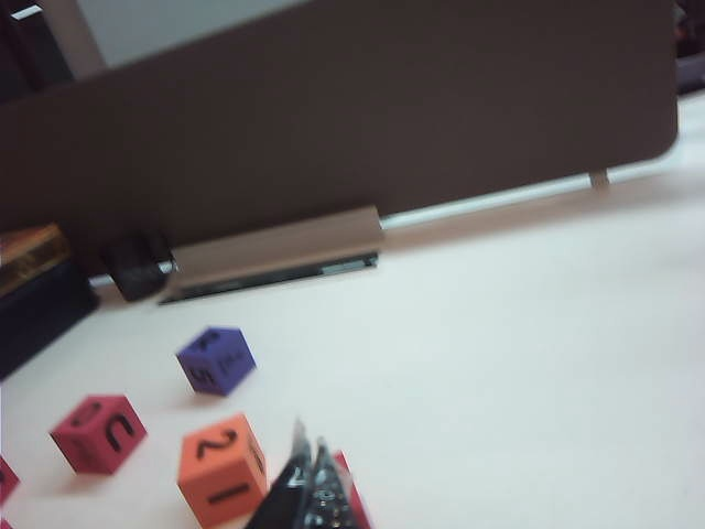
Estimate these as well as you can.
Ranking the orange cube near (223, 467) and point (316, 208) by depth, the farther comes out as point (316, 208).
Of point (159, 511) and point (161, 295), the one farther from the camera is point (161, 295).
In this photo, of point (303, 130) and point (496, 309), the one closer to the camera is point (496, 309).
In the depth comparison of point (602, 503) and point (524, 65), the closer one is point (602, 503).
The straight-line distance between the orange cube near (223, 467) and point (496, 309) is three hundred nine millimetres.
